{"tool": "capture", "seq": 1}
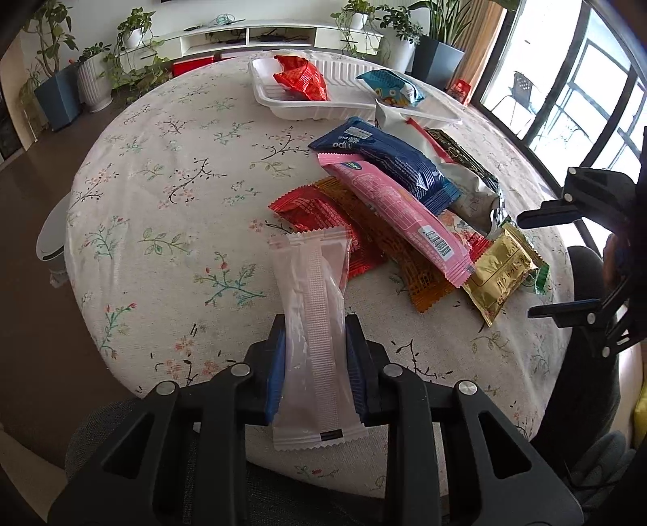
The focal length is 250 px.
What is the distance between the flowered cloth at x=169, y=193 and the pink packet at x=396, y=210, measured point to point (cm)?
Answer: 16.7
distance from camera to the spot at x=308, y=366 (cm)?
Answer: 10.6
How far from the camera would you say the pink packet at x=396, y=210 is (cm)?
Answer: 13.6
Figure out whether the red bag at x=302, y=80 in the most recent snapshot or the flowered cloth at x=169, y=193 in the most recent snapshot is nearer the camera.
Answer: flowered cloth
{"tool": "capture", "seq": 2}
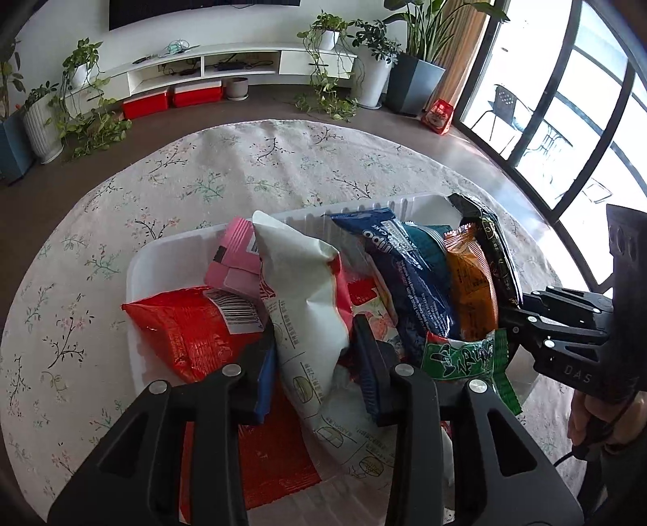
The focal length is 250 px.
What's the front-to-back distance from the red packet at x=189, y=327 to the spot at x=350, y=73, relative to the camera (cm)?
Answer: 130.4
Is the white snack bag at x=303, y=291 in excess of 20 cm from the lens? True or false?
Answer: False.
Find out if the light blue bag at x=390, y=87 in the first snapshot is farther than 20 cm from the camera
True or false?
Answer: True.
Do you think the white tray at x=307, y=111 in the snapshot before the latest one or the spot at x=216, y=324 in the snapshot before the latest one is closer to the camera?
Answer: spot at x=216, y=324 in the snapshot before the latest one
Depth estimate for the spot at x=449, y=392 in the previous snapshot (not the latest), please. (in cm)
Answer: 6.9
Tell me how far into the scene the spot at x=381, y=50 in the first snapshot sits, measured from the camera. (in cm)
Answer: 148.7
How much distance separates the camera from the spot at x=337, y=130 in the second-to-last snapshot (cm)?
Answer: 21.4
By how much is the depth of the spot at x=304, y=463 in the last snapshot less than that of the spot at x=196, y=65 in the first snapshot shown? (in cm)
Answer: 125.5
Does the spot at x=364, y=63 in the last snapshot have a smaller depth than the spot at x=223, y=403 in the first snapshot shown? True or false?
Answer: False.
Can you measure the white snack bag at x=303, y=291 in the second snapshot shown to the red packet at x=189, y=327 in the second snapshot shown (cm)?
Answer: 5.5
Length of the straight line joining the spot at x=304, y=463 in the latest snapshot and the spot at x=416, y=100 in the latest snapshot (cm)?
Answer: 228.4
